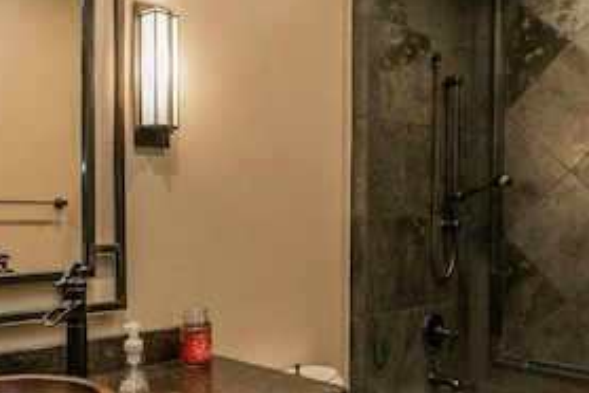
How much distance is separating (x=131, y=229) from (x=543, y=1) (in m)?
2.24

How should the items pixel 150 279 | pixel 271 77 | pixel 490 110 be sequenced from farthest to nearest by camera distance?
pixel 490 110 > pixel 271 77 > pixel 150 279

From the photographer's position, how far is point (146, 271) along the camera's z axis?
1.84m

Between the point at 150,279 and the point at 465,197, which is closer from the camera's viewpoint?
the point at 150,279

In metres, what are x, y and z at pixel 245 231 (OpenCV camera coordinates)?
(-0.17, 0.12, 2.17)

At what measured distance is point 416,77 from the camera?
113 inches

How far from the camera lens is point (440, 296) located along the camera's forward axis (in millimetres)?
2984

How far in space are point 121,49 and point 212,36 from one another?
38 cm

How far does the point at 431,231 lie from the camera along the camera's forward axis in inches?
115

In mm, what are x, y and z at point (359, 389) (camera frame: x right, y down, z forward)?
(250, 772, 2556)

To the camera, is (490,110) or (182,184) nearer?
(182,184)

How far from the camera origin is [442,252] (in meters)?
2.98

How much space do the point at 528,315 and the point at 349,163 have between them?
3.85 feet

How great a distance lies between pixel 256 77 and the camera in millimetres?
2233

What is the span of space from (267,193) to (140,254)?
58 centimetres

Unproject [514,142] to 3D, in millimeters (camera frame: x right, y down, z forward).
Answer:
(998, -240, 3145)

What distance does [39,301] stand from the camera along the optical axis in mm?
1577

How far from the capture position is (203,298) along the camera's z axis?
6.61 feet

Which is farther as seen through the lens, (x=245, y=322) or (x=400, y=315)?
(x=400, y=315)

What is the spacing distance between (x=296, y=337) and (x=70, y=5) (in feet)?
4.50

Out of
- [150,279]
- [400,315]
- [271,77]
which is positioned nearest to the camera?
[150,279]

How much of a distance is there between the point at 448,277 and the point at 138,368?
6.17 ft

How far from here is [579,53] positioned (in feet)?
9.74
